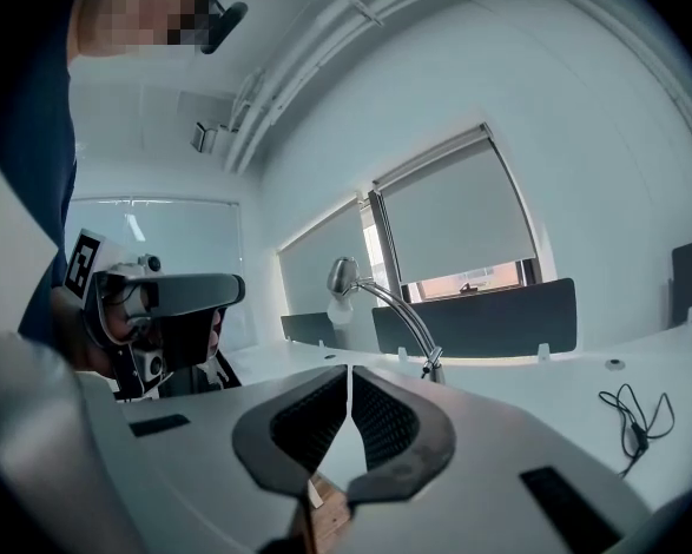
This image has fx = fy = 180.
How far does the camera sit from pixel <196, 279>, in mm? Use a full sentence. The z-distance from the camera to pixel <196, 279> is 118 mm.
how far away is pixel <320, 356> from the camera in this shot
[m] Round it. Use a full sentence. Looking through the camera, pixel <320, 356> is about 1.04 m away.
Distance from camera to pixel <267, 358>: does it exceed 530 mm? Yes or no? Yes
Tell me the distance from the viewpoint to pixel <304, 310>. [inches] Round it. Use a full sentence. Seen from the camera, pixel <304, 310> lies at a depth of 67 in.
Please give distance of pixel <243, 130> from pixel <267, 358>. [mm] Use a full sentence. Pixel <267, 358> lies at a distance from pixel <243, 130> of about 2028 mm.
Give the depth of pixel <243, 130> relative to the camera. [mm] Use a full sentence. Pixel <243, 130> lies at roughly 1295 mm from the camera.
